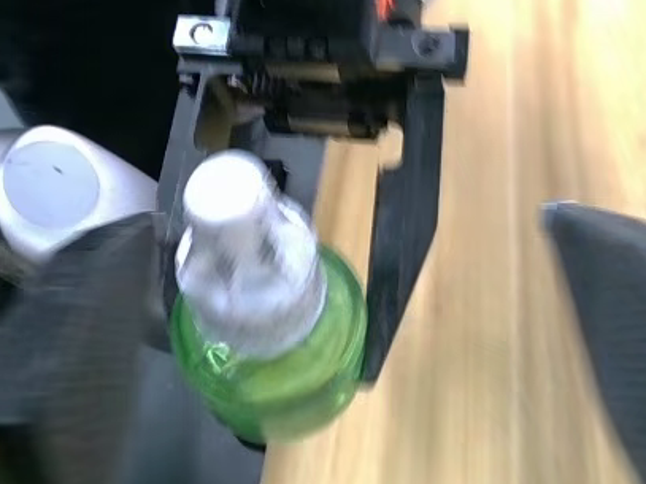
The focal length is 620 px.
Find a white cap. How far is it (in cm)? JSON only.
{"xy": [248, 267], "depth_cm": 10.5}
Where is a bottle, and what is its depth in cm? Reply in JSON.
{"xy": [269, 313], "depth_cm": 10.9}
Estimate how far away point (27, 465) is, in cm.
6.1
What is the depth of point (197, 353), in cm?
12.2
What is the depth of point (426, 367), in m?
0.26
